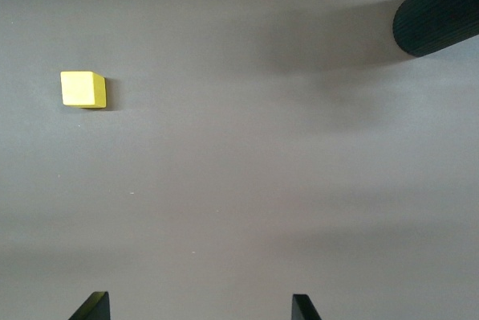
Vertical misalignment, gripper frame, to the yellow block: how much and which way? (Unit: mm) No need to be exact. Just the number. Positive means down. -174
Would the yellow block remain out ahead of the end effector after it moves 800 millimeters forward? No
